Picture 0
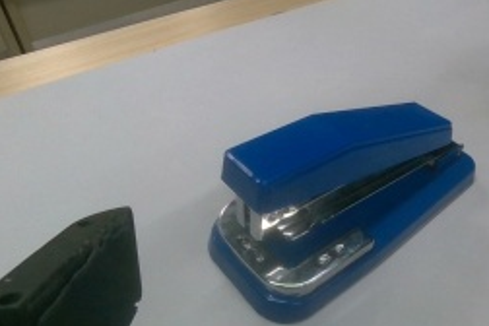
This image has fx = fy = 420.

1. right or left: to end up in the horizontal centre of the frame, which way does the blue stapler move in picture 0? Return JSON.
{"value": "left"}
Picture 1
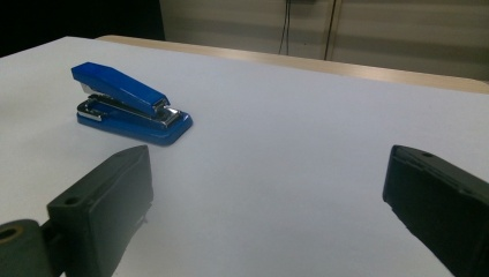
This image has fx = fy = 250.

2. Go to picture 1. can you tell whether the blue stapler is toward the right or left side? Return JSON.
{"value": "left"}
